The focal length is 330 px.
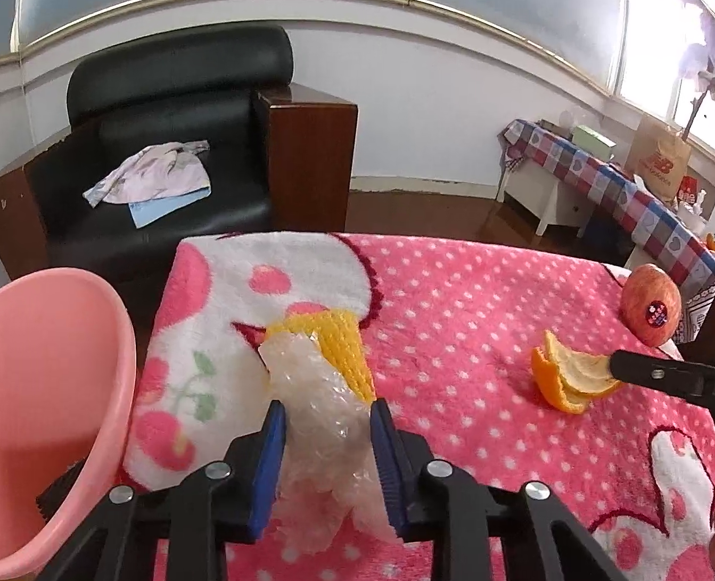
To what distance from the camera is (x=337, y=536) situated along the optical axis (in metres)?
0.115

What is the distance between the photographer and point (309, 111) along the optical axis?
0.571m

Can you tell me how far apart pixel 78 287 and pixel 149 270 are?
495 millimetres

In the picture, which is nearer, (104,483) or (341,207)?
(104,483)

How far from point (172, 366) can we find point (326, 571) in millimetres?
133

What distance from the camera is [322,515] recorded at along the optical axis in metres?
0.113

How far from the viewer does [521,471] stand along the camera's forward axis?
0.146m

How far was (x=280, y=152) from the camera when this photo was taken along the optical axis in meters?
0.608

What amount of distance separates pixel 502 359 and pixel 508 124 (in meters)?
1.768

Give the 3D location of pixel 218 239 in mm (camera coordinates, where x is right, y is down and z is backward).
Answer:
(-112, -44, -251)

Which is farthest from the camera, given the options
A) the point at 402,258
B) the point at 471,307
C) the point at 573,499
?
the point at 402,258

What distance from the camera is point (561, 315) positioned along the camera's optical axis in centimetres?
25.4

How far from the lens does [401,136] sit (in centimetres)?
142.4

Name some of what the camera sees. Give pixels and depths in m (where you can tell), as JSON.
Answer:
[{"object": "yellow foam fruit net", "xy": [343, 347]}, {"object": "crumpled clear plastic wrap", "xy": [317, 392]}, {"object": "black leather armchair", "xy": [162, 126], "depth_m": 0.813}, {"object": "pink polka-dot fleece blanket", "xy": [466, 339], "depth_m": 0.216}, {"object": "round pink plastic bin", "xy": [8, 392]}]

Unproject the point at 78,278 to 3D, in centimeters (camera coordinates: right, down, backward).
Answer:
(-19.4, -1.5, -16.9)

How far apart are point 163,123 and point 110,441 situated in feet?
3.477

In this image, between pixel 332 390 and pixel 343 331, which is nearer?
pixel 332 390

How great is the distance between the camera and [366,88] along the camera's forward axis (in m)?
1.221
